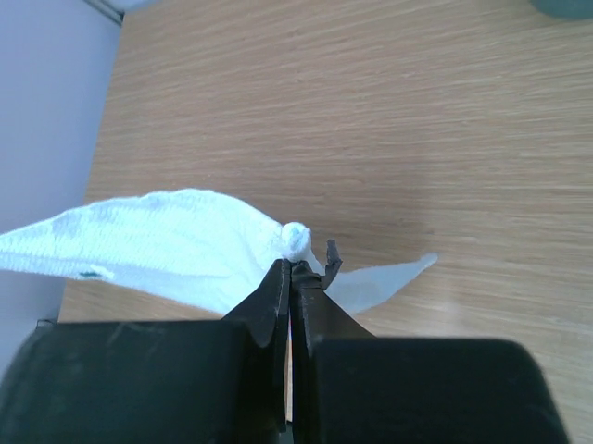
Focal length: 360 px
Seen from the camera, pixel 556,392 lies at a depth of 31.6 cm.
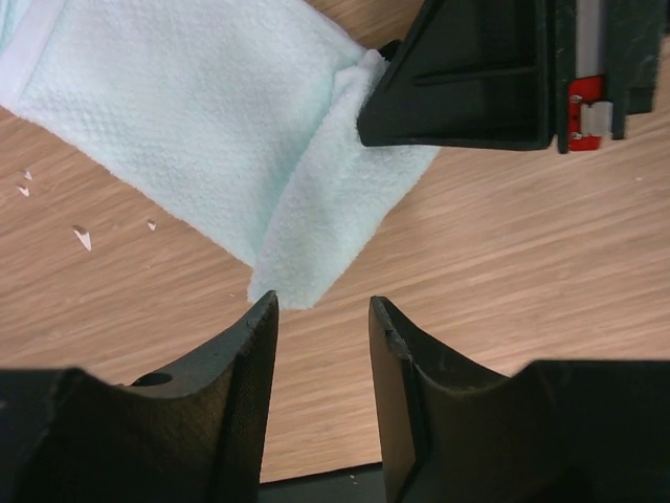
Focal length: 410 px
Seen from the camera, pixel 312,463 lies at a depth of 29.9 cm.
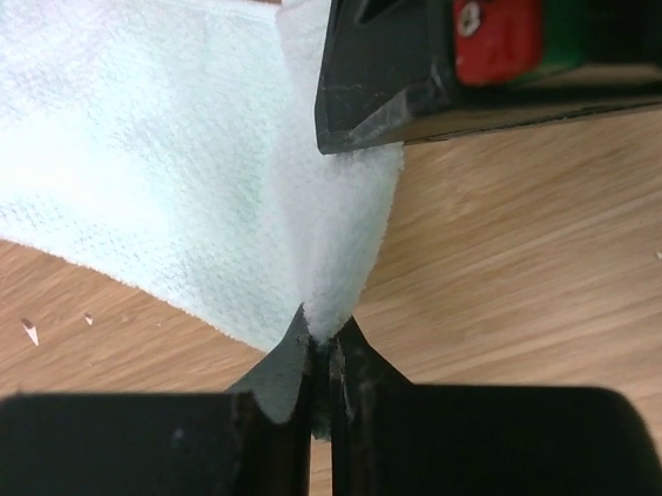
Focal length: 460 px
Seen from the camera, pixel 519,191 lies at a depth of 15.5 cm.
